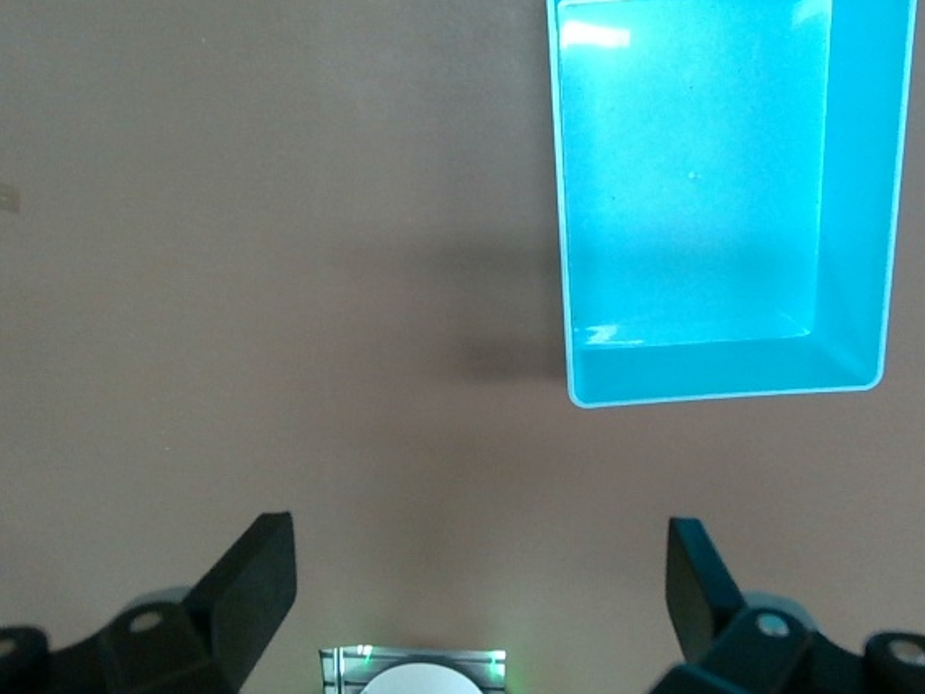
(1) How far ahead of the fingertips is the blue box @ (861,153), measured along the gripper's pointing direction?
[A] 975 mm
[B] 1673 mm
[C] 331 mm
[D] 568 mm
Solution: [C] 331 mm
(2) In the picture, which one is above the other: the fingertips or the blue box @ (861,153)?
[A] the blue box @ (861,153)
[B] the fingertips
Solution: [A] the blue box @ (861,153)
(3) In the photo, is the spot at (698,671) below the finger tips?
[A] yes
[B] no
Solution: [A] yes
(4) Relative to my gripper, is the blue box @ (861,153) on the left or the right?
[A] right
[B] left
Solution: [A] right
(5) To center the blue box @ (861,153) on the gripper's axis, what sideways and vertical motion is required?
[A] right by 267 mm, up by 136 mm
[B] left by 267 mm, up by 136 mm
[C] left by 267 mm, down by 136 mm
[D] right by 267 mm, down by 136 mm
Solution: [A] right by 267 mm, up by 136 mm
